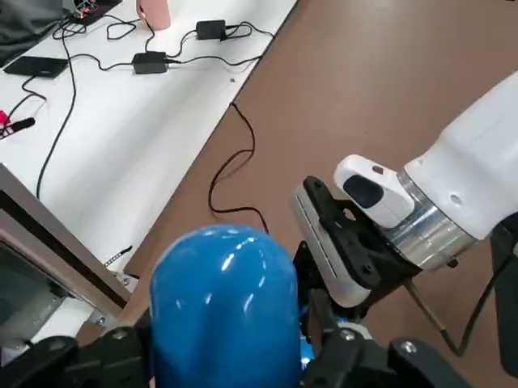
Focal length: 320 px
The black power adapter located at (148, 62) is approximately 3.5 inches in width.
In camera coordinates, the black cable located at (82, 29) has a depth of 39.9 inches.
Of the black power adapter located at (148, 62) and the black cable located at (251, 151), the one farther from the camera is the black power adapter.
